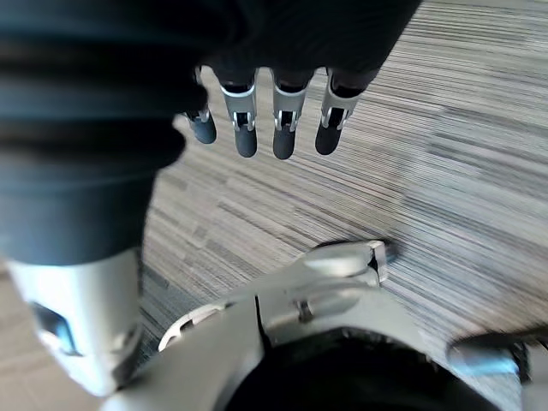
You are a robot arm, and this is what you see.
Q: distance from camera to the spot at pixel (185, 154)?
(a) 0.568 m
(b) 0.373 m
(c) 0.246 m
(d) 0.864 m
A: (d)
Q: Guess how far the spot at pixel (253, 343) is from the lens.
(a) 0.249 m
(b) 0.175 m
(c) 0.123 m
A: (c)
Q: At what distance from the camera does the spot at pixel (386, 86) appear?
(a) 0.129 m
(b) 0.583 m
(c) 0.274 m
(d) 1.241 m
A: (b)
Q: From the spot at pixel (386, 86), how far is the spot at pixel (312, 177)?
(a) 0.396 m
(b) 0.259 m
(c) 0.169 m
A: (b)
